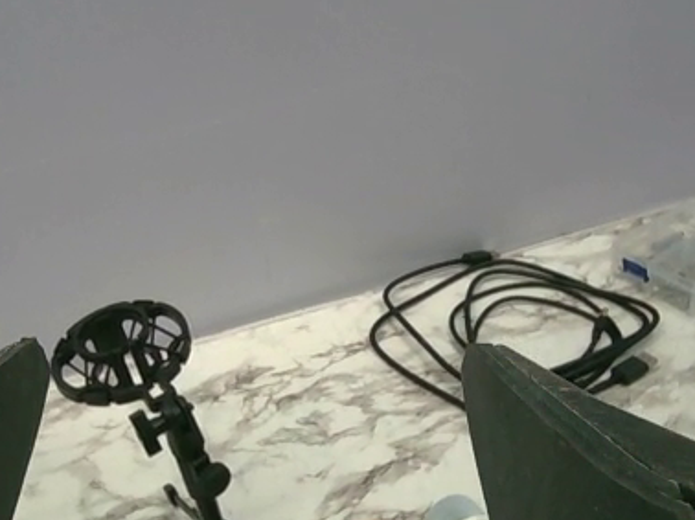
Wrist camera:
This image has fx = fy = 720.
Say the depth of pixel x=556, y=120. Report lengths in centimetres. Just the number.
79.7
depth check: pixel x=269, y=298 vs pixel x=181, y=142, which is farther
pixel x=269, y=298
Give me the depth of pixel x=686, y=46. Report lengths in centimetres. Just the number.
80.8
How far is pixel x=19, y=83 from me, looking through this camera in centimetres? Just the number.
58.9
